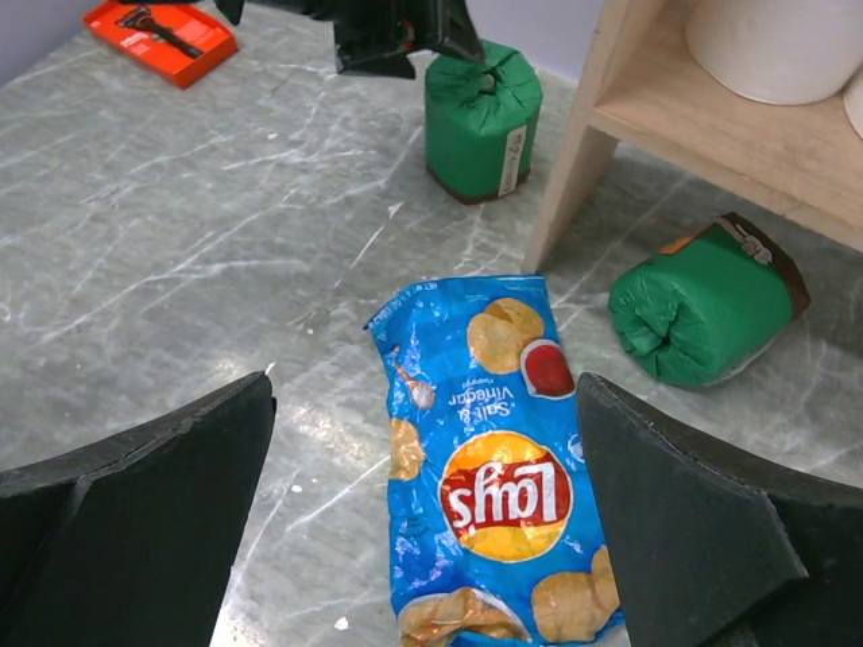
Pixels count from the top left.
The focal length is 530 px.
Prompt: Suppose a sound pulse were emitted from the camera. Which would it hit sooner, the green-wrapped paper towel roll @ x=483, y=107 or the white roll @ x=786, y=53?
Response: the white roll

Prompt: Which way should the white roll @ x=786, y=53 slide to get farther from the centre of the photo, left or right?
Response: right

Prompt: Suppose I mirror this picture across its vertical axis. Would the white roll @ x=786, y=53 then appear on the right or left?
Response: left

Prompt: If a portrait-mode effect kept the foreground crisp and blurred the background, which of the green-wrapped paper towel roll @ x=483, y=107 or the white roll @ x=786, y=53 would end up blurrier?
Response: the green-wrapped paper towel roll

